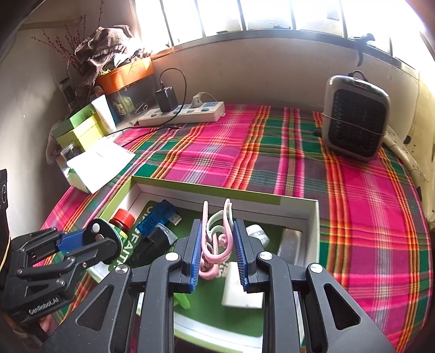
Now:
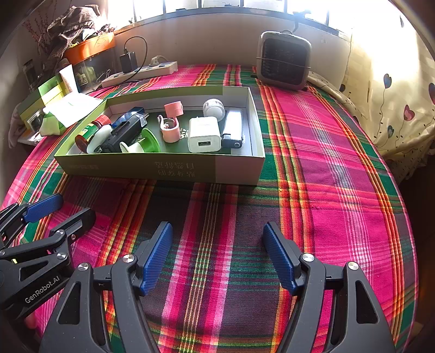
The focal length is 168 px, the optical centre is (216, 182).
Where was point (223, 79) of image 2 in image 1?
[281, 141]
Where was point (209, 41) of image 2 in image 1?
[260, 74]
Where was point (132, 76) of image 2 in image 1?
[172, 119]
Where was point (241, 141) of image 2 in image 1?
hidden
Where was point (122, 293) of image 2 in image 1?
on the gripper
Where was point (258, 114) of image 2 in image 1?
[320, 232]
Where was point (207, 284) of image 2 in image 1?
out of view
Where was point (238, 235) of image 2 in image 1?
out of view
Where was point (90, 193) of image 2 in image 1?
hidden
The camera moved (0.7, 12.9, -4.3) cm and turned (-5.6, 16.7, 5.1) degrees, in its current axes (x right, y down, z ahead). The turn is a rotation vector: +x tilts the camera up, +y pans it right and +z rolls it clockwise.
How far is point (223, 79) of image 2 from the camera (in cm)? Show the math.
In image 1: (281, 141)
Lens distortion: too large to triangulate
Depth by eye ≈ 33.3 cm
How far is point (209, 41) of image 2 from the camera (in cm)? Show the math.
In image 1: (260, 74)
Lens distortion: too large to triangulate
Depth by eye ≈ 41.4 cm
